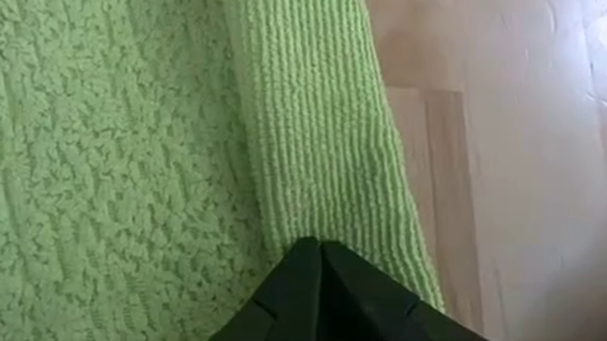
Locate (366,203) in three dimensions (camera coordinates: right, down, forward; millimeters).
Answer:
(14, 7, 104)

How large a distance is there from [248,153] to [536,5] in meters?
0.090

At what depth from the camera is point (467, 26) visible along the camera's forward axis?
0.412ft

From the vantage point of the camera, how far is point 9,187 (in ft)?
0.314

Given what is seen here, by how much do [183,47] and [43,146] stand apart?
0.124 feet

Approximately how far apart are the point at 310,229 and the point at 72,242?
5.0cm

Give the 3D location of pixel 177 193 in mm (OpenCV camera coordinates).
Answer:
(-27, 5, 101)

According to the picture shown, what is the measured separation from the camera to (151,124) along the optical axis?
0.104 meters

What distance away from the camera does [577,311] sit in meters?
0.114

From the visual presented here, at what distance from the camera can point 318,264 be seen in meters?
0.090

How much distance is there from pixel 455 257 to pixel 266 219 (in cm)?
4.6

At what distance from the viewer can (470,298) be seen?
0.361ft

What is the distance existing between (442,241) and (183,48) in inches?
2.98

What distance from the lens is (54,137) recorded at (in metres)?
0.100

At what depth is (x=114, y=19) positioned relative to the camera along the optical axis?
108 mm

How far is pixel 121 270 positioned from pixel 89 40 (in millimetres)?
52

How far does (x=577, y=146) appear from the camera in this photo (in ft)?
0.406

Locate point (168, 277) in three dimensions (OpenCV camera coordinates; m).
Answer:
(-0.028, 0.023, 0.098)
